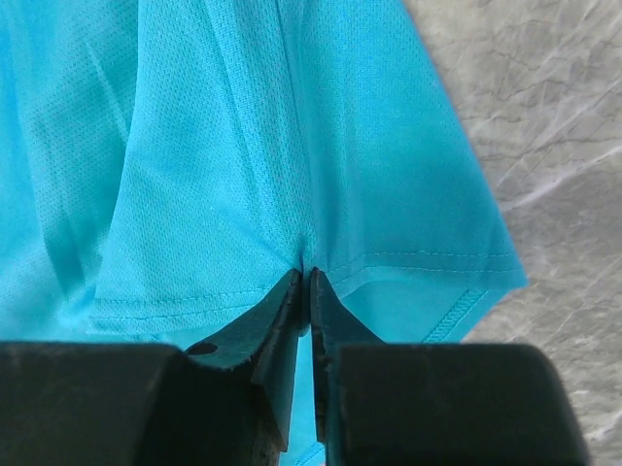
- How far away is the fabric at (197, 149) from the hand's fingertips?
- About 6.7 cm.
